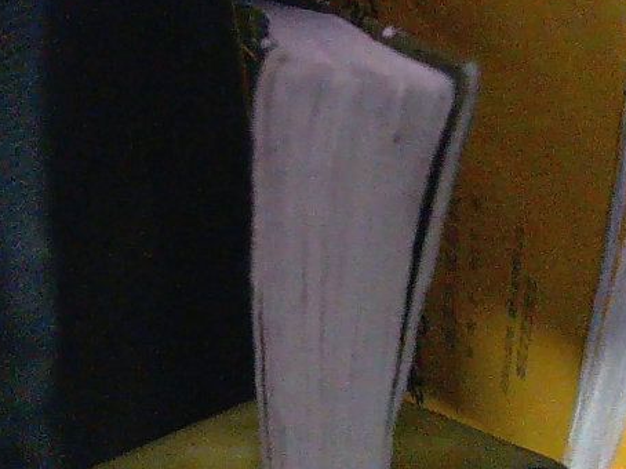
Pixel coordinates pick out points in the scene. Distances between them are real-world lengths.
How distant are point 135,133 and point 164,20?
0.091 ft

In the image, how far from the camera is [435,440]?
73 millimetres

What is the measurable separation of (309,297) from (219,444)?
0.114ft

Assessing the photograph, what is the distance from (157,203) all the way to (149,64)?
0.113 ft

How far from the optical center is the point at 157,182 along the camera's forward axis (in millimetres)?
135

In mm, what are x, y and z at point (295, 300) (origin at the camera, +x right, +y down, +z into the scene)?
(-2, 6, 51)

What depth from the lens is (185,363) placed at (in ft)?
0.483

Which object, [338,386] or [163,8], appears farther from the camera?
[163,8]

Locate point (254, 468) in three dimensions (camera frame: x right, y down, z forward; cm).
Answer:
(-0.7, 2.9, 6.9)

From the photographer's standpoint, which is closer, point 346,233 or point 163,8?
point 346,233

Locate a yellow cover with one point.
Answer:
(542, 218)

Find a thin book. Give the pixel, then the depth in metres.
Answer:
(335, 273), 0.050 metres

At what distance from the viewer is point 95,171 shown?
12.8 centimetres

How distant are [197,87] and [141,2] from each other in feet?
0.073

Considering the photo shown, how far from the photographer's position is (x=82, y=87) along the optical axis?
0.120m

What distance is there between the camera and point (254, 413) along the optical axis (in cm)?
8.3

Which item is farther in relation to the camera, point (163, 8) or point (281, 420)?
point (163, 8)

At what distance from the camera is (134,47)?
121mm

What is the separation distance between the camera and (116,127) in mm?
127
